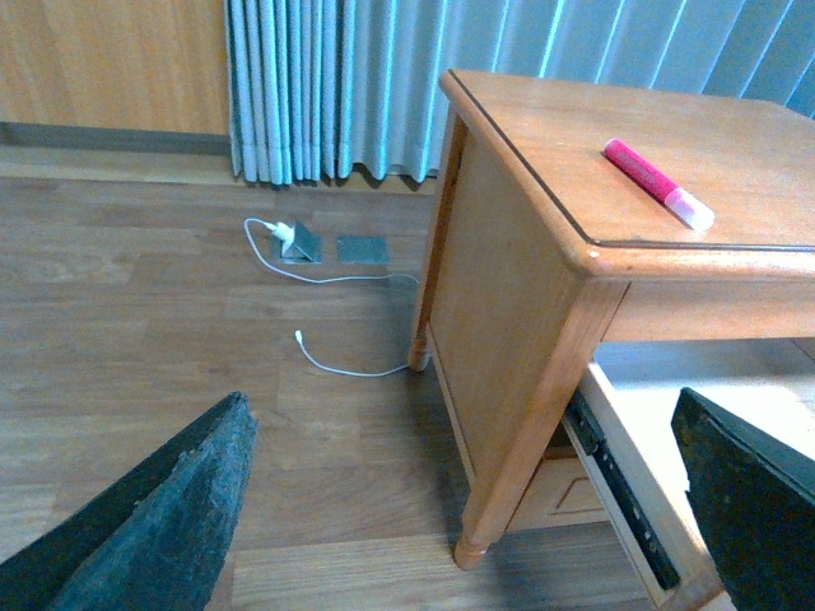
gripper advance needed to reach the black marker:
Not visible.
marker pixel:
(655, 183)
